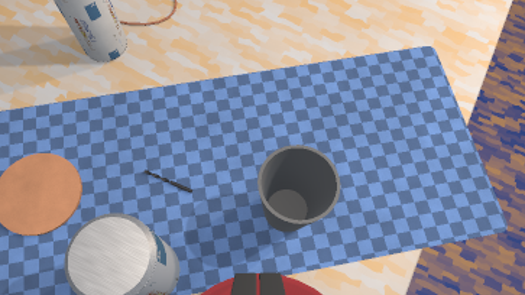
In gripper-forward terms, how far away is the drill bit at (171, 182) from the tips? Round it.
0.25 meters.
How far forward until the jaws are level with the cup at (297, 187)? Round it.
0.24 meters.
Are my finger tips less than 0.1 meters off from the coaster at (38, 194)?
No.
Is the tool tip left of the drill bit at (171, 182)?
No.
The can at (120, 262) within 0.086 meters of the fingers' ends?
No.
